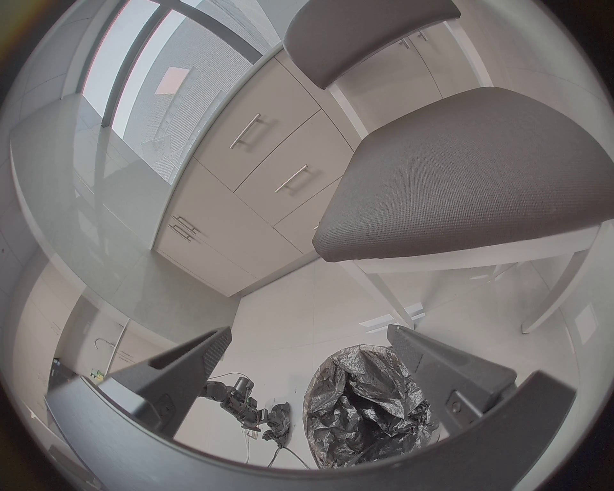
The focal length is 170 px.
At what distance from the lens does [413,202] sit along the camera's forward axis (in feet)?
0.386

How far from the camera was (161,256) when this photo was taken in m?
0.904

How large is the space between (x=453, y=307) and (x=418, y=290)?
126 millimetres

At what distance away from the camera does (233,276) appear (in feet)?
3.288

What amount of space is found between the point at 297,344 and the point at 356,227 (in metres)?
0.668

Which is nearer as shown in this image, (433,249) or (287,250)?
(433,249)

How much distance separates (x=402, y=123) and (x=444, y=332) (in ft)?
1.691

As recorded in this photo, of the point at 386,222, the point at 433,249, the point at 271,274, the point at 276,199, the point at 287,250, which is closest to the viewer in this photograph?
the point at 433,249

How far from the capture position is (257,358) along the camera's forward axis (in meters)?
0.744

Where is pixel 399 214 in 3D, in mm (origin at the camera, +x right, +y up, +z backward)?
(76, 26, -123)

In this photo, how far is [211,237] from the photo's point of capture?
2.583 feet

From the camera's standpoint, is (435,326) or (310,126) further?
(310,126)

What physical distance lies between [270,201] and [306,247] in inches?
11.23

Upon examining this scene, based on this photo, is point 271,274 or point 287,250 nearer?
point 287,250

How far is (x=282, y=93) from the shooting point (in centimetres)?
38.0

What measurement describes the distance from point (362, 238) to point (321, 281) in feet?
2.245

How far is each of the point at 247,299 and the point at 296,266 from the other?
52.7 centimetres

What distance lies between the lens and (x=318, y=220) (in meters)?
0.698

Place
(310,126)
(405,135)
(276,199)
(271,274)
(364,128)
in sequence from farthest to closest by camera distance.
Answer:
(271,274) → (276,199) → (310,126) → (364,128) → (405,135)

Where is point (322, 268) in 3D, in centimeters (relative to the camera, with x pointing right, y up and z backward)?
(8.4, -11.4, -86.5)

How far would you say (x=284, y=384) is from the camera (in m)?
0.550

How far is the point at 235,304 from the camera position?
4.024 ft

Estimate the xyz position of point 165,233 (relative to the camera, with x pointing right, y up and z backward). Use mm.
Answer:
(-811, 75, -777)
